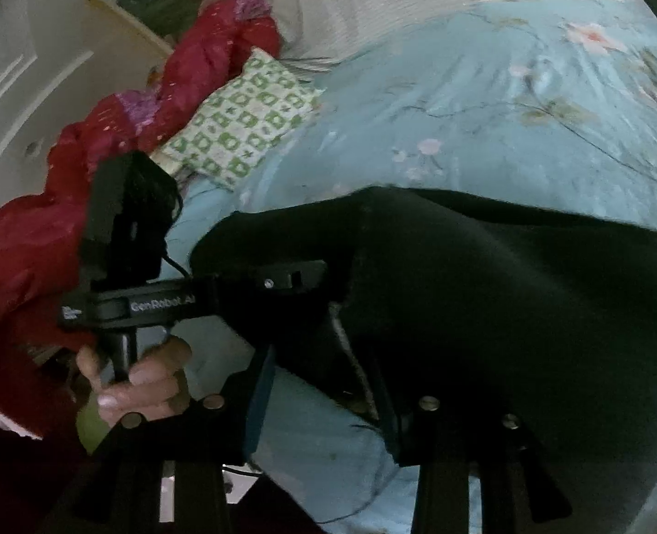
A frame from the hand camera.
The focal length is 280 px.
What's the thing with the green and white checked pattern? It looks like a small pillow or cushion.
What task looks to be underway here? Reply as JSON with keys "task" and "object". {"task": "handling cloth on a bed, possibly folding or straightening it", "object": "dark fabric item"}
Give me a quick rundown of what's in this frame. The camera looks down at a bed with a light blue floral sheet, with a big piece of dark fabric across it. A hand on the left holds a black gripper device, and more black gripper parts show along the bottom edge. Behind that are a shiny red padded cover, a small checked pillow and part of a white panelled surface.
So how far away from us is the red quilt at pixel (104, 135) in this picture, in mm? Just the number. 429
